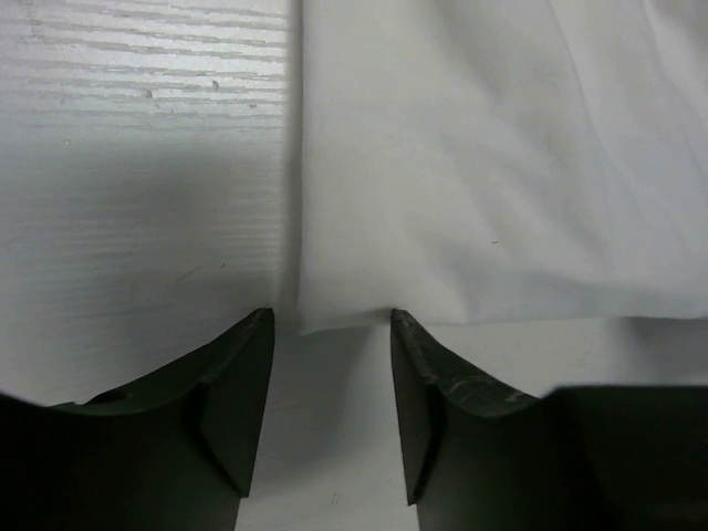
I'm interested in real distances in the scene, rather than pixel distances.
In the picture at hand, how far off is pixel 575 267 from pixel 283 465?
0.142 metres

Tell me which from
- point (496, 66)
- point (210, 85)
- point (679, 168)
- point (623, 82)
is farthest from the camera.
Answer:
point (679, 168)

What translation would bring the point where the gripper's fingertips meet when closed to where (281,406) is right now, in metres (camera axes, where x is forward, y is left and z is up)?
(0.011, 0.018, -0.034)

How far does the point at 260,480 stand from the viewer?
0.167m

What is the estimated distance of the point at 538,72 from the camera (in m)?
0.150

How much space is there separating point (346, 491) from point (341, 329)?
0.249 feet

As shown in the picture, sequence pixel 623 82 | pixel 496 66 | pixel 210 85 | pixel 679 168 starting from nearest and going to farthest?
pixel 210 85 → pixel 496 66 → pixel 623 82 → pixel 679 168

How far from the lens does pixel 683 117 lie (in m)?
0.183

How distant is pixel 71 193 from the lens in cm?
11.9

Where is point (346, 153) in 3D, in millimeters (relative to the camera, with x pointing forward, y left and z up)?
(138, 0, 37)

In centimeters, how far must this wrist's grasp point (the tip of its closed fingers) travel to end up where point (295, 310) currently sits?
1.2

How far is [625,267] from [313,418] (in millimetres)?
148

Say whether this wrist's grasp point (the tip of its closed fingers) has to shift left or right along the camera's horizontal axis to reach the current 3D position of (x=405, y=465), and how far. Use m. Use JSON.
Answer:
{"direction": "right", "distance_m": 0.021}

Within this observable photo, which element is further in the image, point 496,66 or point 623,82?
point 623,82

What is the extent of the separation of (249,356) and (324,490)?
9.5 cm

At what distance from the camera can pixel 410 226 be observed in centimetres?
15.1

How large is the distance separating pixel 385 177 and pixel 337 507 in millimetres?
138

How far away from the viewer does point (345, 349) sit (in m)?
0.163

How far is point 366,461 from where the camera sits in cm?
18.2

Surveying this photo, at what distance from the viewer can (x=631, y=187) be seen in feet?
0.596

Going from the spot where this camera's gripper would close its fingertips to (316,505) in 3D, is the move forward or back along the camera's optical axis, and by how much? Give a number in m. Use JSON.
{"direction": "forward", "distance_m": 0.030}

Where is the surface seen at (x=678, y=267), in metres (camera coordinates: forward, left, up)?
(0.200, -0.155, 0.001)

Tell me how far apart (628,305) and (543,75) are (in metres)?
0.113

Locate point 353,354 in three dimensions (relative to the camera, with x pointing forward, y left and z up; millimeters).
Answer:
(165, -3, -32)

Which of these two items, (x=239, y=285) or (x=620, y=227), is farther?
(x=620, y=227)

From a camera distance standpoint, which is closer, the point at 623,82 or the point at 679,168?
the point at 623,82

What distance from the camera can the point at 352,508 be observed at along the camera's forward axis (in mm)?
187
